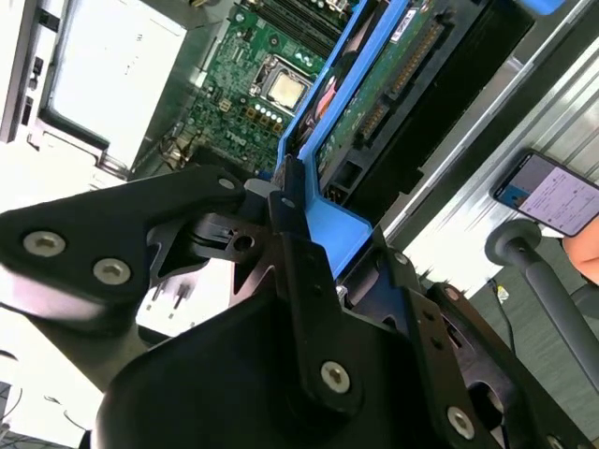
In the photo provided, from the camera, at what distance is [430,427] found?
0.066 metres

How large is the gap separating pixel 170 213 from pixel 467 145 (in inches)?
11.20

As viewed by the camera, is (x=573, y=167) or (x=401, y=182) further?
(x=573, y=167)

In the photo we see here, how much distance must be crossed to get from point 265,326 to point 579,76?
0.536 m

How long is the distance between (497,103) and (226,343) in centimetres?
30.5

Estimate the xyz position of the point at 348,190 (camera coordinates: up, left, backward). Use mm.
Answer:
(11, -18, -132)

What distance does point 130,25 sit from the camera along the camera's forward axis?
0.273m

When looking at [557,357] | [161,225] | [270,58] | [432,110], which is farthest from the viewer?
[557,357]

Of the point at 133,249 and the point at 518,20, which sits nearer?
the point at 133,249

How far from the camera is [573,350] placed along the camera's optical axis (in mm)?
472

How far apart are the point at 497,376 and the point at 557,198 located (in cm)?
52.0

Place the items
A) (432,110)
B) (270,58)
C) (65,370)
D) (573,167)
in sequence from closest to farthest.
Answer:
(65,370)
(432,110)
(270,58)
(573,167)

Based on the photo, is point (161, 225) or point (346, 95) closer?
point (161, 225)

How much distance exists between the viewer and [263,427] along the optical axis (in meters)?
0.058

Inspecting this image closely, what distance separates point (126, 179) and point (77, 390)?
0.998ft

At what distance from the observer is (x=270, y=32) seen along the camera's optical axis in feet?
1.318

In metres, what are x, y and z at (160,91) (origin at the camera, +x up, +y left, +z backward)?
(0.106, 0.112, -0.298)

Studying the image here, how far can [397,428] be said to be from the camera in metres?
0.068

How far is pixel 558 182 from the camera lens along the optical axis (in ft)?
1.621

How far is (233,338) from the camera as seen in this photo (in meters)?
0.069

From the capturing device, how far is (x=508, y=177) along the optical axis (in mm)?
488

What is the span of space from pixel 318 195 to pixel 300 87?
333 millimetres

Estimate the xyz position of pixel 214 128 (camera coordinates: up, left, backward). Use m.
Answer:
(0.115, 0.103, -0.454)
